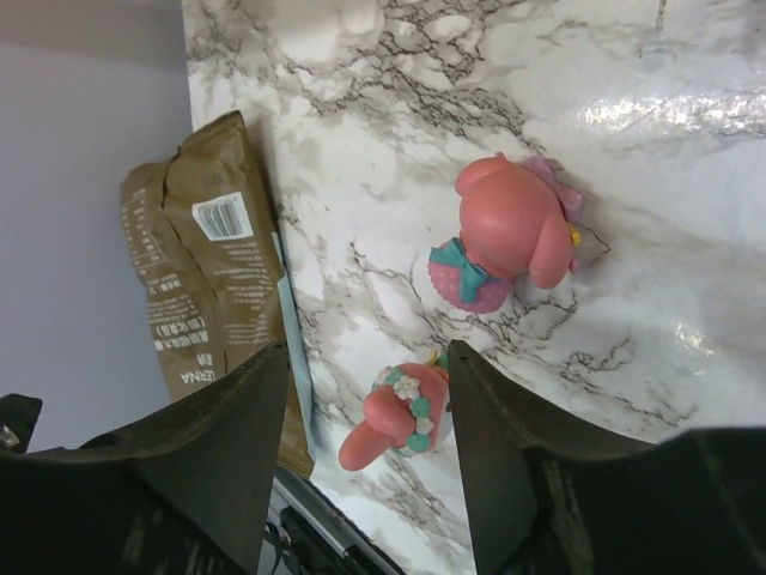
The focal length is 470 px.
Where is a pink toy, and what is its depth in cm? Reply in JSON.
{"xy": [520, 215], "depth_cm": 16.7}
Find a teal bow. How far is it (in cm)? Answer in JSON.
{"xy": [474, 276], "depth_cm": 19.0}
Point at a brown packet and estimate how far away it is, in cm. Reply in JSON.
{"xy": [198, 221], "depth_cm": 35.8}
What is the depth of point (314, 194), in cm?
31.8
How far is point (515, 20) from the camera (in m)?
0.189
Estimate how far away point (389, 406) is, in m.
0.202
